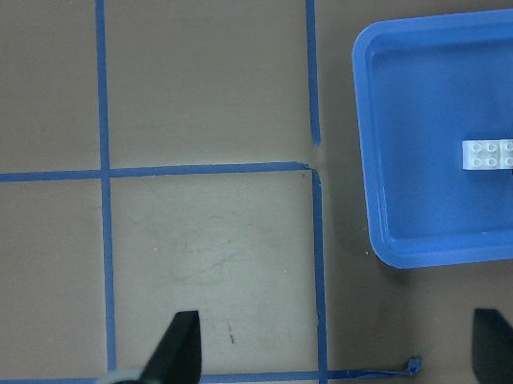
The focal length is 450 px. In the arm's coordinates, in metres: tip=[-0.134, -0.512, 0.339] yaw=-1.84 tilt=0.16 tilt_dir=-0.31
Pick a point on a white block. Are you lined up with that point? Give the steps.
White block: at (492, 154)
Where the gripper would land: (316, 218)
Offset right in the picture ~ 0.192 m
Offset up in the picture ~ 0.068 m
Picture right, in the arm's axes = (cos(yaw), sin(yaw)) = (cos(-1.84), sin(-1.84)) = (-0.266, -0.964)
Picture up, in the arm's axes = (-sin(yaw), cos(yaw)) = (0.964, -0.266)
Move = offset right * picture right + offset up * picture up = 0.192 * (-0.266, -0.964) + 0.068 * (0.964, -0.266) = (0.014, -0.203) m
Target = tip + move = (-0.134, -0.512) + (0.014, -0.203) = (-0.120, -0.715) m
Distance to move = sqrt(0.014**2 + (-0.203)**2) = 0.203 m
Lined up (within 0.02 m)? 0.203 >= 0.02, so no
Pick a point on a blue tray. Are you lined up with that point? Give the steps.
Blue tray: at (443, 81)
Where the gripper would land: (316, 218)
Offset right in the picture ~ 0.146 m
Offset up in the picture ~ 0.153 m
Picture right, in the arm's axes = (cos(yaw), sin(yaw)) = (cos(-1.84), sin(-1.84)) = (-0.266, -0.964)
Picture up, in the arm's axes = (-sin(yaw), cos(yaw)) = (0.964, -0.266)
Move = offset right * picture right + offset up * picture up = 0.146 * (-0.266, -0.964) + 0.153 * (0.964, -0.266) = (0.109, -0.181) m
Target = tip + move = (-0.134, -0.512) + (0.109, -0.181) = (-0.025, -0.693) m
Distance to move = sqrt(0.109**2 + (-0.181)**2) = 0.211 m
Lined up (within 0.02 m)? 0.211 >= 0.02, so no
